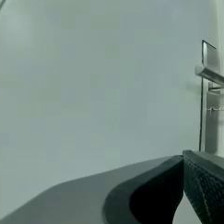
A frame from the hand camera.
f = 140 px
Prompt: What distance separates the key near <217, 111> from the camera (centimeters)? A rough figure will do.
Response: About 30 cm

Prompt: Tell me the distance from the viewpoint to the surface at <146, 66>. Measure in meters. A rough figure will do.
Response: About 0.25 m

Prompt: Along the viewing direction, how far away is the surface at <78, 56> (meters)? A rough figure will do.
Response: About 0.22 m

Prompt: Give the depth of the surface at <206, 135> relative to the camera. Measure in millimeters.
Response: About 294 mm

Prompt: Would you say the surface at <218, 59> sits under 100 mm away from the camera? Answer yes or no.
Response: No

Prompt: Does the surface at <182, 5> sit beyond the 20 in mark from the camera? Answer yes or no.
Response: No

